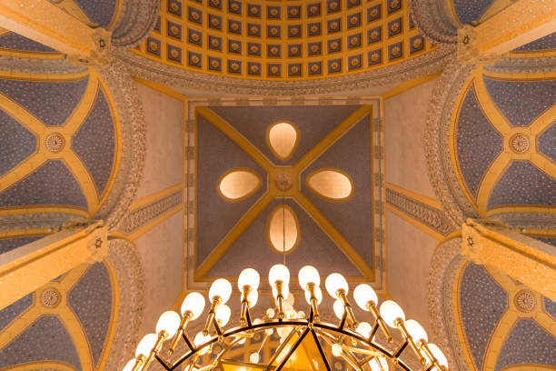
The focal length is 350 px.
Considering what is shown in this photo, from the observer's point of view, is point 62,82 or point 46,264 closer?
point 46,264

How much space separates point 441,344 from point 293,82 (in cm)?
570

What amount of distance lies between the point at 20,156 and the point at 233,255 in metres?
4.79

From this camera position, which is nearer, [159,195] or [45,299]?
[45,299]

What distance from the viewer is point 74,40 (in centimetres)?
423

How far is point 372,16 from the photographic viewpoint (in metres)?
6.96

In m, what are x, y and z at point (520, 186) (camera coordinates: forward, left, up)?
(5.70, -3.96, -0.02)

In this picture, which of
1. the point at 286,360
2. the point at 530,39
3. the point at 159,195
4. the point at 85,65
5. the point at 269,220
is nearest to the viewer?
the point at 286,360

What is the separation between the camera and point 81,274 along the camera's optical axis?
233 inches

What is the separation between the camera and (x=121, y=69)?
559cm

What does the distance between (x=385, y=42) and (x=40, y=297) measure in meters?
7.63

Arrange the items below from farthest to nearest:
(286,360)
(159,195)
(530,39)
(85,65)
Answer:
1. (159,195)
2. (85,65)
3. (530,39)
4. (286,360)

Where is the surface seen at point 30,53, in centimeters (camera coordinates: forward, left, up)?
(521, 370, 198)

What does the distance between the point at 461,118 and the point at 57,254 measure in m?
6.19

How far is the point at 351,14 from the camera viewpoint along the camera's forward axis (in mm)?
7180

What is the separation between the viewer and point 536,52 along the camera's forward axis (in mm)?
5152

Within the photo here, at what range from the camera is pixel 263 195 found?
28.5ft

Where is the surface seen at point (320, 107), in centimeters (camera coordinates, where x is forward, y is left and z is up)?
(807, -98, 180)

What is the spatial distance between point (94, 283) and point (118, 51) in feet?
12.8

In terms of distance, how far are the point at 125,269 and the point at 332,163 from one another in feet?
16.6

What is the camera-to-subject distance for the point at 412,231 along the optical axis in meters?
6.93

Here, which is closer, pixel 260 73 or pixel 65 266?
pixel 65 266

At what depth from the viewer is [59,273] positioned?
4.05m
